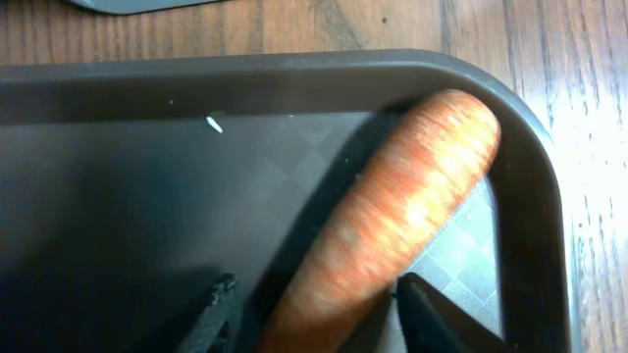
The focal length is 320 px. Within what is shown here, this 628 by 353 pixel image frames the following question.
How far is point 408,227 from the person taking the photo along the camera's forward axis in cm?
8.2

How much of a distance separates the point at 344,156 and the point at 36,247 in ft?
0.352

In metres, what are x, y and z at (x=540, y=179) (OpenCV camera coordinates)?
(0.066, 0.001, 0.093)

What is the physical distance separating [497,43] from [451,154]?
0.055 metres

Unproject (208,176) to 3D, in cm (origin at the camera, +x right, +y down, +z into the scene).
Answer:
(-3.6, 0.0, 10.5)

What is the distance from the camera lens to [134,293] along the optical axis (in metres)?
0.104

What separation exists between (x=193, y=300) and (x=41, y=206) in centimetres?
6.0

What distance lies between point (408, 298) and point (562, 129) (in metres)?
0.080

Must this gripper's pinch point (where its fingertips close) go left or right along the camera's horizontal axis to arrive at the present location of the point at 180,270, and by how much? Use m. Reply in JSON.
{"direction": "left", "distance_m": 0.044}

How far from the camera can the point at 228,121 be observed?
0.348 ft

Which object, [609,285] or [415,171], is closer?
[415,171]

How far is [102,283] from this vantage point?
10.5cm

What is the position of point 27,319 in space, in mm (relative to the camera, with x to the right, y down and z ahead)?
(-95, 47, 104)

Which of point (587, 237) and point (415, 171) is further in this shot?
point (587, 237)

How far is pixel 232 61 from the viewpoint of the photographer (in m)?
0.093

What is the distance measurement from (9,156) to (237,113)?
7.9cm

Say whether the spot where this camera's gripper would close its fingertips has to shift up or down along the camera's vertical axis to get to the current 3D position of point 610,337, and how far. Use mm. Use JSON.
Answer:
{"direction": "down", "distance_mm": 19}

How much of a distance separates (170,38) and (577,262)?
0.158 metres

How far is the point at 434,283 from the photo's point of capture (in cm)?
10.3

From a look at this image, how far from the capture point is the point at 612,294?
0.105 m

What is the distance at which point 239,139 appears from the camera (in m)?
0.106

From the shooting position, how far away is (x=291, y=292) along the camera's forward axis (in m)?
0.090

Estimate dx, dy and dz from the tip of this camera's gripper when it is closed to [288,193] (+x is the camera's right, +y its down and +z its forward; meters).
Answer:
(-0.008, -0.028, 0.010)

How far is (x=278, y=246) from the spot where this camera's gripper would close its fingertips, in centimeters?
1.8
